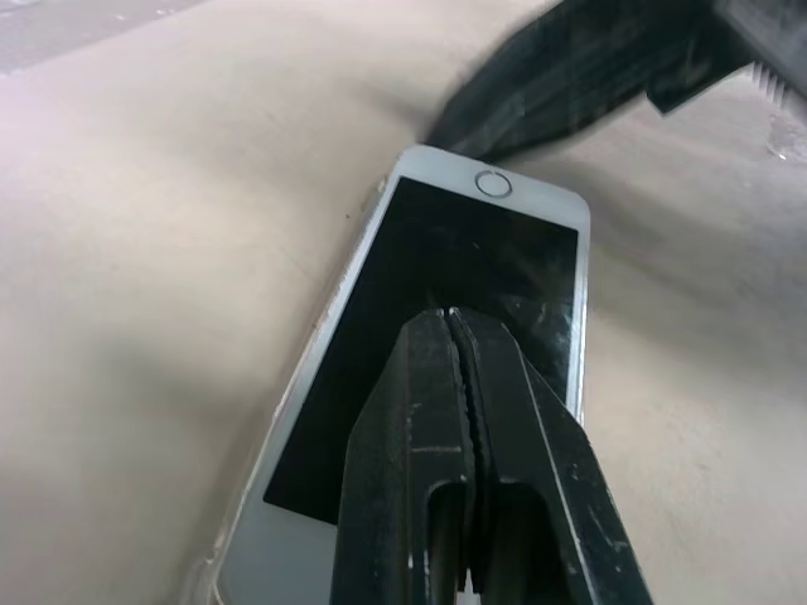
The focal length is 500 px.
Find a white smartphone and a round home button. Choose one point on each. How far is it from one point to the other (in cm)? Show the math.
White smartphone: pixel (463, 232), depth ≈ 12.5 cm
Round home button: pixel (492, 183), depth ≈ 13.5 cm
Difference in the image plane ≈ 1.8 cm
Depth difference = 13.5 - 12.5 = 1.0 cm
Straight-line distance = √(difference in the image plane² + depth difference²) = √(1.8² + 1.0²) = 2.1 cm
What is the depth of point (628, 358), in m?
0.122
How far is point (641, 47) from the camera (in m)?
0.117
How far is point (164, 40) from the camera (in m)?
0.181
